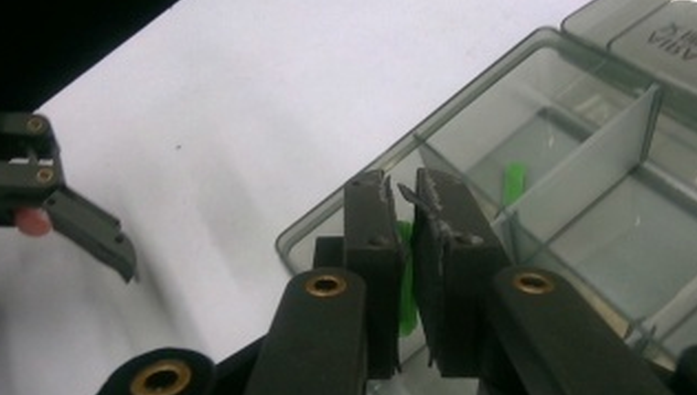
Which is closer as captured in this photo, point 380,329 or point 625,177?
point 380,329

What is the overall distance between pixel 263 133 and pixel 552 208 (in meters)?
0.162

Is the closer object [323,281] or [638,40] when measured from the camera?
[323,281]

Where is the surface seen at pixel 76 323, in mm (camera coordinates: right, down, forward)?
(-140, 65, 247)

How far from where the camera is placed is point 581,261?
16.8cm

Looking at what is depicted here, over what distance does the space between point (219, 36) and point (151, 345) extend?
0.694 feet

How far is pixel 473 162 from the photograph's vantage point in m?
0.208

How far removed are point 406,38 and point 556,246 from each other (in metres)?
0.145

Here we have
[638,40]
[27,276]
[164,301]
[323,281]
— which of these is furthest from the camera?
[27,276]

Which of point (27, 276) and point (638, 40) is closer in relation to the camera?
point (638, 40)

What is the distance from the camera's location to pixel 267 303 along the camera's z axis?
210 mm

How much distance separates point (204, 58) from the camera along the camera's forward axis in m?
0.327

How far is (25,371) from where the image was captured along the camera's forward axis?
0.243 m

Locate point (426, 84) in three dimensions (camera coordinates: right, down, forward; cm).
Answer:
(3.9, -5.6, 24.1)

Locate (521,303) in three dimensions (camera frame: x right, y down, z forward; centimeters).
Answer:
(2.5, 1.5, 6.8)

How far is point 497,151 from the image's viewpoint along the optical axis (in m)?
0.206

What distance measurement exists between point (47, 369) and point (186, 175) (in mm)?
120

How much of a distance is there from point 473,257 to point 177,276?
0.192 m

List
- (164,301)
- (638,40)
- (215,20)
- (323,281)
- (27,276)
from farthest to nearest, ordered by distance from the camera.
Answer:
(215,20) → (27,276) → (164,301) → (638,40) → (323,281)

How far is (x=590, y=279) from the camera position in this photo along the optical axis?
0.164 metres

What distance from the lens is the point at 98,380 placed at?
0.730 ft

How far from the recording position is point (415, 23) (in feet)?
0.881

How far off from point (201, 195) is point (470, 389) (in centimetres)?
17.1
